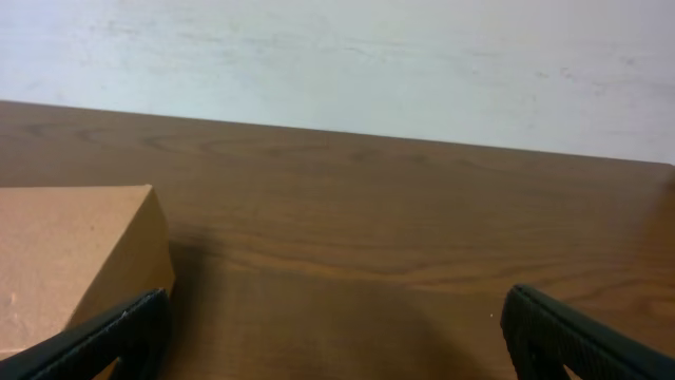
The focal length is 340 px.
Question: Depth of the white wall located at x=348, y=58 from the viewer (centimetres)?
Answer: 54.3 cm

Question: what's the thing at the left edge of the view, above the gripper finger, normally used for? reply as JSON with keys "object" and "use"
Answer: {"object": "brown box", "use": "holding, storing or shipping items"}

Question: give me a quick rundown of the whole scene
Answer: A brown box sits at the left on a dark brown wood-grain surface, with a pale, slightly marked wall behind. Two black gripper fingers poke in from the lower left and lower right corners. The middle of the surface between them looks empty.

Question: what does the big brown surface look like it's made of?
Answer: It looks like wood, or a wood-grain laminate.

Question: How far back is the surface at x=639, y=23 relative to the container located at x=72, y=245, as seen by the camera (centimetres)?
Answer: 29.3 cm

